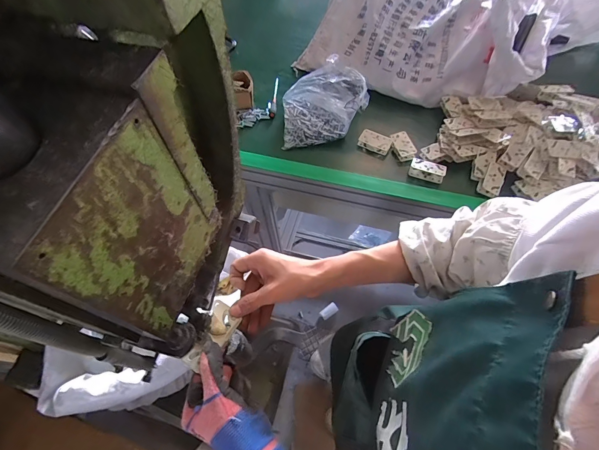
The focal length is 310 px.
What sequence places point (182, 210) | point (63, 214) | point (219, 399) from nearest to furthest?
1. point (63, 214)
2. point (182, 210)
3. point (219, 399)

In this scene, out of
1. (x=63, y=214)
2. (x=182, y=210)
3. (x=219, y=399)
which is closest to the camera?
(x=63, y=214)

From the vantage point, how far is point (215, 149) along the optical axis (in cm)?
24.3

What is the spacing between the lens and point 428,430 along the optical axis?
9.22 inches

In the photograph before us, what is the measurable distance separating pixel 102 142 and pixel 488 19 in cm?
98.9

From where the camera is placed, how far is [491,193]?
0.707 m

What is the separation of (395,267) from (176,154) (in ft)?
0.988

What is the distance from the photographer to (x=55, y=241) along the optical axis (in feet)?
0.354

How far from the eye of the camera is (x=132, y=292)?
154 mm

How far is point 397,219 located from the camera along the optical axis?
80.0 centimetres

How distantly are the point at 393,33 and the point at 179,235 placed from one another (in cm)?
93.0

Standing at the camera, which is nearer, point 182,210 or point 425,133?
point 182,210

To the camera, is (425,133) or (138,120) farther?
(425,133)

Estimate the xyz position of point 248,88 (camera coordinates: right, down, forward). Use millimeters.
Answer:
(-143, -380, 878)

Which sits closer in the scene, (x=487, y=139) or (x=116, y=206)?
(x=116, y=206)

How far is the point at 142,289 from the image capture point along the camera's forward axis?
16.1 cm

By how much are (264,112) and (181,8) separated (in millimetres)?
784

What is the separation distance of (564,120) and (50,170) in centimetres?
98.4

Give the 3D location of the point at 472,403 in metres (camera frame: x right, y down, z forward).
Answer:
(0.110, 0.114, 0.200)

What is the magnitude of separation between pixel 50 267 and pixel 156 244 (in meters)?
0.059

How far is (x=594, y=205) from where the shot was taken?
0.194 metres

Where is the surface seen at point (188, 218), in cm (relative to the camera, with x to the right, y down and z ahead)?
(-6.9, -0.4, 19.5)

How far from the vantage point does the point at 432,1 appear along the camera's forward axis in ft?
2.974
